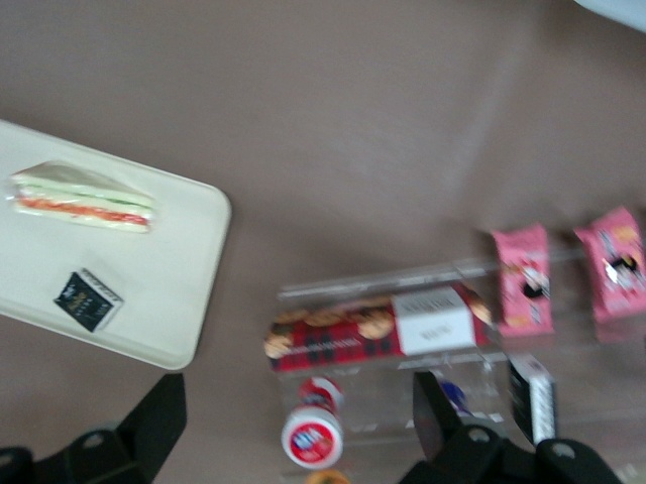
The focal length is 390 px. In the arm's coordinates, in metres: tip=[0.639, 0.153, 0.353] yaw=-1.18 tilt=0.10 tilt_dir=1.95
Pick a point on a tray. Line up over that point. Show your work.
Tray: pixel (163, 269)
Spot straight below the gripper: (347, 248)
Error right in the picture ≈ -0.255 m
Error up in the picture ≈ -0.027 m
Picture right, in the arm's axes = (cos(yaw), sin(yaw)) = (cos(-1.18), sin(-1.18)) = (0.381, -0.925)
Picture up, in the arm's axes = (-sin(yaw), cos(yaw)) = (0.925, 0.381)
Move = error right × picture right + error up × picture up = -0.255 × (0.381, -0.925) + (-0.027) × (0.925, 0.381) = (-0.122, 0.226) m
New position = tip + move = (0.639, 0.153) + (-0.122, 0.226) = (0.517, 0.379) m
Distance to move = √((-0.122)² + 0.226²) = 0.257 m
Already lined up (within 0.02 m)? 0.257 ≥ 0.02, so no
